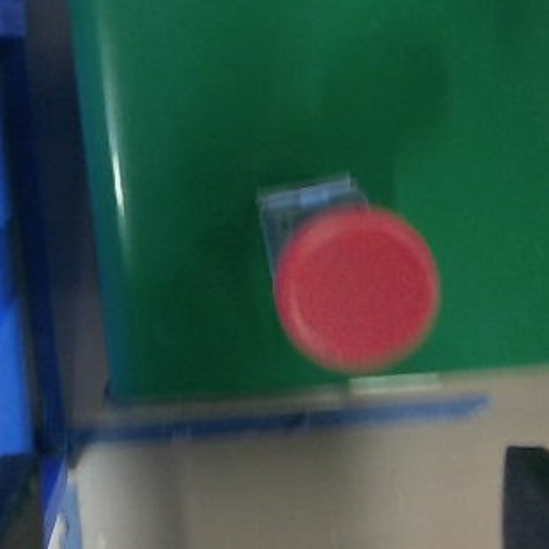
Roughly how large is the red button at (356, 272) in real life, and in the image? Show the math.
Real size: about 4.3 cm
Edge pixels: (356, 208), (356, 372)
Size in pixels = 372 - 208 = 164 px
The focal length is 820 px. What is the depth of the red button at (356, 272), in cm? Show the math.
Distance from the camera = focal length * real size / size in pixels = 820 * 4.3 / 164 = 21.5 cm
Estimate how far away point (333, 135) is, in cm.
26.0
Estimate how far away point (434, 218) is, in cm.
26.5
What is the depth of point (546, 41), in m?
0.258
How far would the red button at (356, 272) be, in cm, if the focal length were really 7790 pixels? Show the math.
Distance from the camera = focal length * real size / size in pixels = 7790 * 4.3 / 164 = 204.2 cm
